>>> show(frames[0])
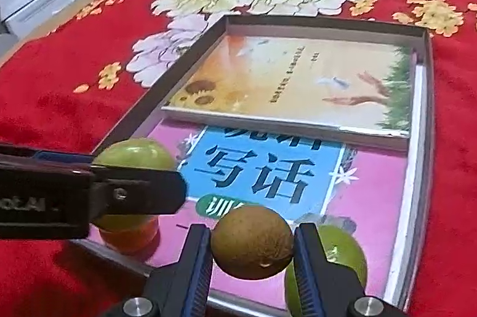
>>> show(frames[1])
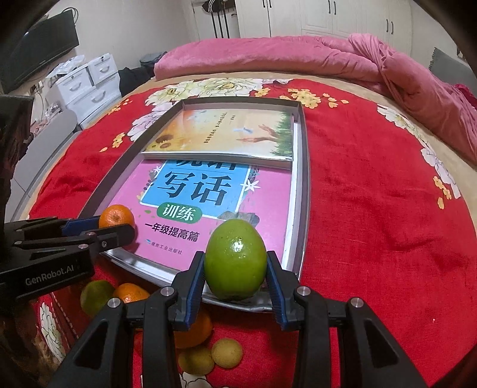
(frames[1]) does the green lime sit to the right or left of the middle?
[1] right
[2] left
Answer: [2]
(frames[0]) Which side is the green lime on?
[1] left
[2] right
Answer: [2]
